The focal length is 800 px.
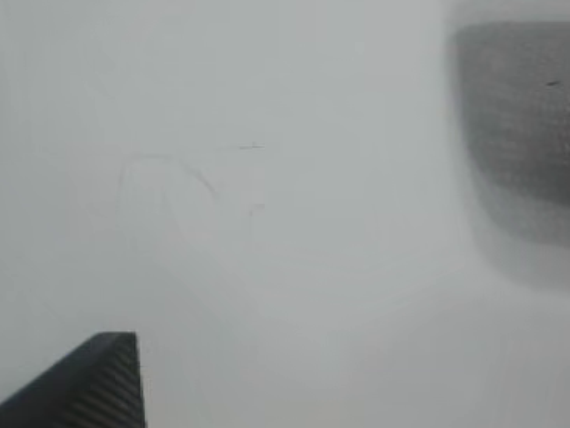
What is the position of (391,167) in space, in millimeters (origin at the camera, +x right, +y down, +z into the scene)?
(60, -26, 450)

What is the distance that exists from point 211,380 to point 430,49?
26.0cm

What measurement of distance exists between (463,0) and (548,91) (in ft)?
0.323

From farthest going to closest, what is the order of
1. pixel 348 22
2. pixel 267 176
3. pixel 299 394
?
pixel 348 22, pixel 267 176, pixel 299 394

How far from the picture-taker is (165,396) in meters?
0.371

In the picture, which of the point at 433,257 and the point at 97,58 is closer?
the point at 433,257

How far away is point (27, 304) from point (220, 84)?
6.80 inches

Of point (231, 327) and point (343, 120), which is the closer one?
point (231, 327)

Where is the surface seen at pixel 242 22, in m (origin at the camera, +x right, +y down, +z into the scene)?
(-0.027, -0.125, 0.528)

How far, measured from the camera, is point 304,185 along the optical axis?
1.454ft

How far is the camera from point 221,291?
403mm

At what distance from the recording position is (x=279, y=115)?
0.476m

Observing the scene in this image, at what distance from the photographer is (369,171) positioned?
1.468 feet

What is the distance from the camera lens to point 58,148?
46.3 cm

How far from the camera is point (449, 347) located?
0.379m

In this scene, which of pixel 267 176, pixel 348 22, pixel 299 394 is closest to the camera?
pixel 299 394

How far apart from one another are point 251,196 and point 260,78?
9.3 cm

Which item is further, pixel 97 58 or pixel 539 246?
pixel 97 58

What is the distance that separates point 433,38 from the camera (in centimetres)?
51.7

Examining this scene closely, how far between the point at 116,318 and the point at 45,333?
0.031m

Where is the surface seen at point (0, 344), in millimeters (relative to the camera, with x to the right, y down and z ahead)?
(-129, 60, 389)

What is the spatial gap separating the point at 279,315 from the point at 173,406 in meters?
0.065

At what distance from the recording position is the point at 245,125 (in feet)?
1.547
